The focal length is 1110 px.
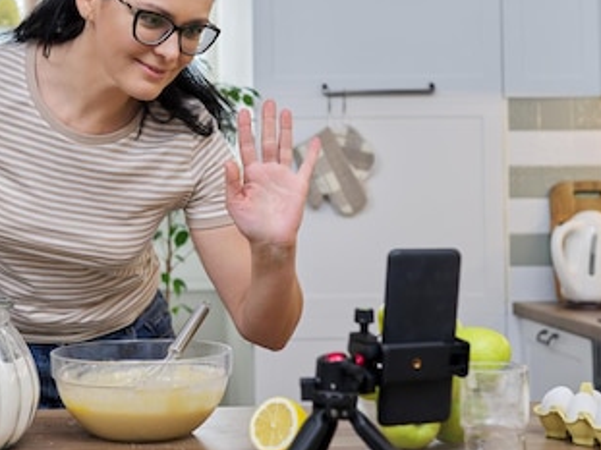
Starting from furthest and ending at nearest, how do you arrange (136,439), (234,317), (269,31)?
(269,31), (234,317), (136,439)

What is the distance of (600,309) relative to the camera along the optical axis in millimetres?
3365

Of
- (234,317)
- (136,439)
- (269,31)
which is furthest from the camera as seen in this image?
(269,31)

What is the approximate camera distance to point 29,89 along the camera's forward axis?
1.70 meters

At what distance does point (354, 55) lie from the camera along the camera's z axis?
11.4 feet

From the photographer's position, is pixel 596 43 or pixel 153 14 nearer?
pixel 153 14

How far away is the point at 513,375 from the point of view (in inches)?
46.6

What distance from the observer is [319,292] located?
3.46m

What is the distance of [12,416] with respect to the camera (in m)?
1.27

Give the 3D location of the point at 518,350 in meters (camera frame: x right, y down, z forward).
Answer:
(0.67, 0.39, 3.52)

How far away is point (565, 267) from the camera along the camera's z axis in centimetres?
343

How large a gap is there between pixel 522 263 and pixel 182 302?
274 cm

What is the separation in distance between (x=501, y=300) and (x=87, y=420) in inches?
94.2

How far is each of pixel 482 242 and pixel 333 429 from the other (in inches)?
101

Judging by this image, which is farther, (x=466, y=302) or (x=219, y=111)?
(x=466, y=302)

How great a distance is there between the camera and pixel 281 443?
128 cm

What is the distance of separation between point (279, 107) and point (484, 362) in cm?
238

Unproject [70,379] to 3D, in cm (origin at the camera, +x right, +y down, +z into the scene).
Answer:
(-28, 19, 136)

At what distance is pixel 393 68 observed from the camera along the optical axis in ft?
11.5

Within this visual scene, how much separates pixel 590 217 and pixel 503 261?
0.30 meters

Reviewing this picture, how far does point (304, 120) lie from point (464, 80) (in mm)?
530

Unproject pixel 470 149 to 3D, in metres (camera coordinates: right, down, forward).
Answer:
(0.53, -0.24, 3.55)
